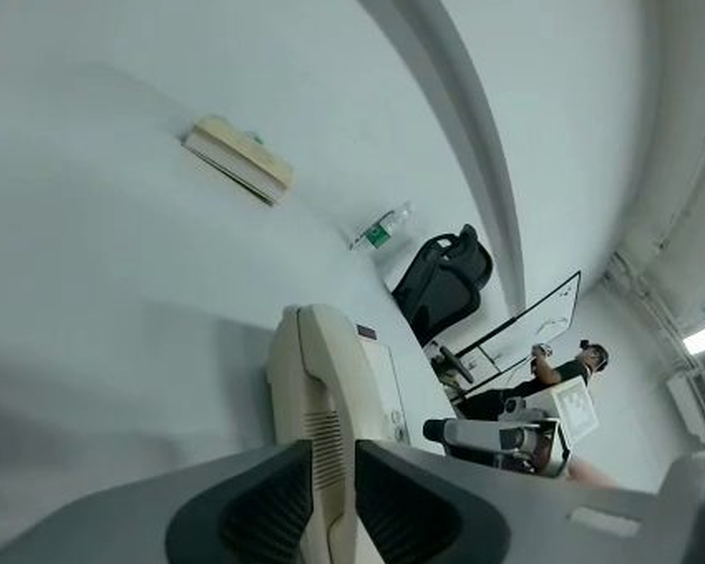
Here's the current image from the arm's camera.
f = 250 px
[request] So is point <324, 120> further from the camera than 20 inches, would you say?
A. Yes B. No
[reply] A
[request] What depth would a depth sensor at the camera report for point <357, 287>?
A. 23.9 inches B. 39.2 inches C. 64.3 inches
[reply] A
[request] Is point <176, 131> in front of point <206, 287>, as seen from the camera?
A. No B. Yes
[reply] A
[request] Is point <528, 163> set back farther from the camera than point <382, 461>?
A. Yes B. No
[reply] A
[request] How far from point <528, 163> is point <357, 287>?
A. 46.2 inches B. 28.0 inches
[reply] A
